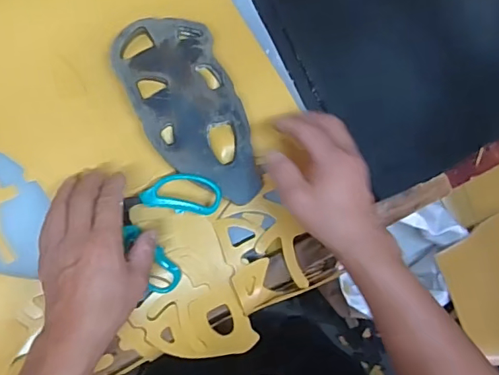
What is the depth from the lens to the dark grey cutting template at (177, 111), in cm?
54.1
